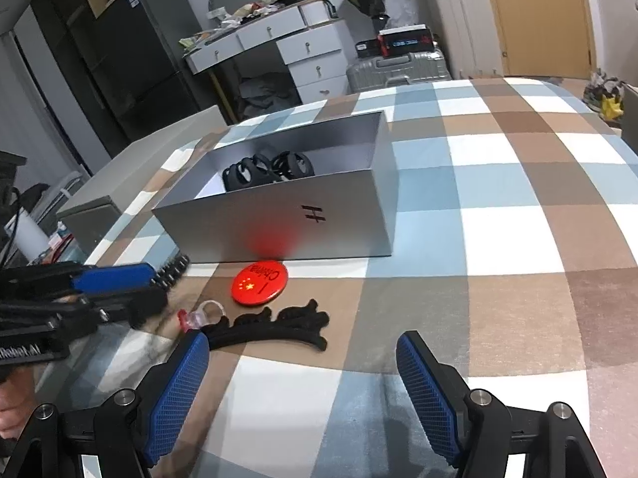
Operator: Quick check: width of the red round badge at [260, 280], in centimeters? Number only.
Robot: 4.2
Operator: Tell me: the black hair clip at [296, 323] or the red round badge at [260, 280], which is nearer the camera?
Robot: black hair clip
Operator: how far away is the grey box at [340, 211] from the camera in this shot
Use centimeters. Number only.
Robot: 17.7
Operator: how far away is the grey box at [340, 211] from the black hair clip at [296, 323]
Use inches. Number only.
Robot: 2.7
